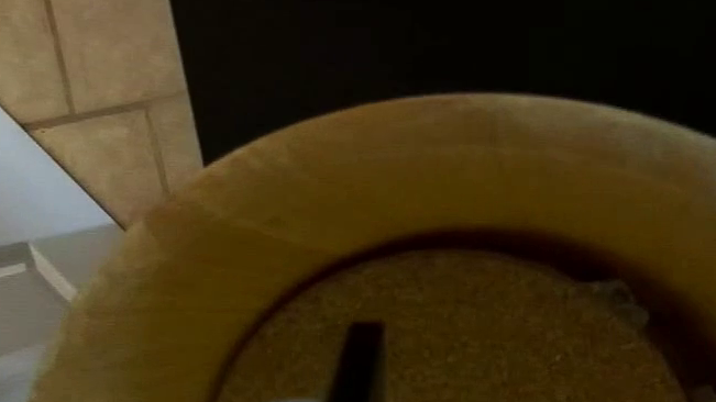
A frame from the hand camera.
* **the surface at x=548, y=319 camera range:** 27.1 cm
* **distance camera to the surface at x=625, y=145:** 19.5 cm
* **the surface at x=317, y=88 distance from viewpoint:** 37.5 cm
